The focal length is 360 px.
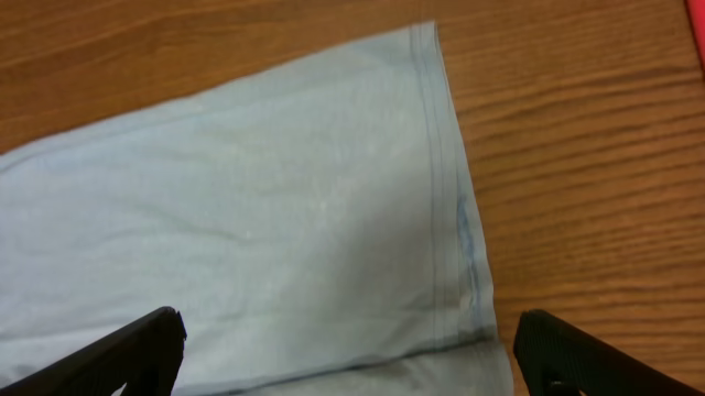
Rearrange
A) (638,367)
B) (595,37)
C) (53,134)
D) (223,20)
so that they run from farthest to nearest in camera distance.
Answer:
1. (53,134)
2. (223,20)
3. (595,37)
4. (638,367)

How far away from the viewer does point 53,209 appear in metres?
0.267

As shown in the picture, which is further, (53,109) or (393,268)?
(53,109)

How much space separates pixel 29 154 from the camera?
0.268 meters

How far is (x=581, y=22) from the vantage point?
0.214 m

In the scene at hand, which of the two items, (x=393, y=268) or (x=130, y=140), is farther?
(x=130, y=140)

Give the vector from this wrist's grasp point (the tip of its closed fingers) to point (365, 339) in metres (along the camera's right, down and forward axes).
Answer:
(0.011, 0.060, 0.142)

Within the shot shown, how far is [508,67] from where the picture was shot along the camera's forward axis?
0.723 ft

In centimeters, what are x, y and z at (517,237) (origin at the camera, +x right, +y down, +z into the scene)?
(10.5, 2.5, 22.2)

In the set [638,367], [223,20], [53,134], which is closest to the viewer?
[638,367]

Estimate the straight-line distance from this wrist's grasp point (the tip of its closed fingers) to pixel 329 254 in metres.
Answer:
0.145

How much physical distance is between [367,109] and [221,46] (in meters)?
0.111

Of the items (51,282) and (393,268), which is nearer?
(393,268)

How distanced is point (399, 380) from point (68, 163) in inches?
11.19

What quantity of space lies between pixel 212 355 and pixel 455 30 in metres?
0.275

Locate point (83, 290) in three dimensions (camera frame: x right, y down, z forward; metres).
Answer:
(-0.200, 0.071, 0.265)

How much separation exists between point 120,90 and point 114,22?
0.049 meters

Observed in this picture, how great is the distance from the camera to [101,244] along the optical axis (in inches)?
10.32

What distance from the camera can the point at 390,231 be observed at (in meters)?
0.233

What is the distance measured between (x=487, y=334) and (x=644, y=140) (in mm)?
151

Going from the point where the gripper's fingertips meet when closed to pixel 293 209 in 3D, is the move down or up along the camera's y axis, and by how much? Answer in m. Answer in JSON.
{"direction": "up", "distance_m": 0.026}

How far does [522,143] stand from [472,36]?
74 millimetres

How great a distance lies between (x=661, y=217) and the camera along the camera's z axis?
0.691 feet

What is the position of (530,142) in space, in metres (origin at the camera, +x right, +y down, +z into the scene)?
(0.112, -0.033, 0.220)

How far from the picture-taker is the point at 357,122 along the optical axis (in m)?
0.234

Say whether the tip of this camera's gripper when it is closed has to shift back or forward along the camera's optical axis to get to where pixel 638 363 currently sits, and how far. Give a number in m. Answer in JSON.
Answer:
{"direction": "back", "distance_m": 0.031}

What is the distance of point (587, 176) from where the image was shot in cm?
21.6
